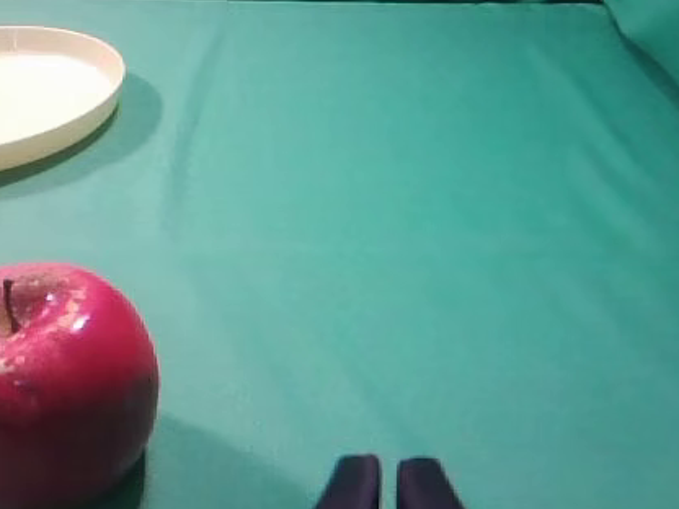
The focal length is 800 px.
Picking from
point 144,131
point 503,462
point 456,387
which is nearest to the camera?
point 503,462

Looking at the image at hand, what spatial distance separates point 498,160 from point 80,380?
293mm

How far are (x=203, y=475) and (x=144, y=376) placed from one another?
4.9 centimetres

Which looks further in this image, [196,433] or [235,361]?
[235,361]

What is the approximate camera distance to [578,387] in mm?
317

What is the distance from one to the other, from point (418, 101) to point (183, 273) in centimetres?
21.7

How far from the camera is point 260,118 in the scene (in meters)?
0.510

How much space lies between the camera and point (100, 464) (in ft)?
0.833

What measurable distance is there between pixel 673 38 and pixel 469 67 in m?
0.134

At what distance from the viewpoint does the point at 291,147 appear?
0.481 metres

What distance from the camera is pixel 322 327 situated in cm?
35.1

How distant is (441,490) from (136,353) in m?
0.177

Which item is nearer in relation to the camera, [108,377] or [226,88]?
[108,377]

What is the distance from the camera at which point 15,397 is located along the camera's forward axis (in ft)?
0.769

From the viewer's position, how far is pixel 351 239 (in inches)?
15.88

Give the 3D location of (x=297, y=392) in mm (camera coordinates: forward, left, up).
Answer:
(319, 17, -55)

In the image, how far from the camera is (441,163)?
462mm

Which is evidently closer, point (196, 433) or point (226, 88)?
point (196, 433)

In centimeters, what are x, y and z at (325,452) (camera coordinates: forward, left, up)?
(29.5, 0.5, -7.3)

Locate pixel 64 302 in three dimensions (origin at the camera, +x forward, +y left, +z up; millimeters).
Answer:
(258, 86, -15)

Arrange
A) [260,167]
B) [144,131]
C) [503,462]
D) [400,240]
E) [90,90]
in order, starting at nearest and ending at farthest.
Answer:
[503,462] < [400,240] < [260,167] < [144,131] < [90,90]

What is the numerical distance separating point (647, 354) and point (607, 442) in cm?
5.5

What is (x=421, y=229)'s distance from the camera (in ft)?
1.345
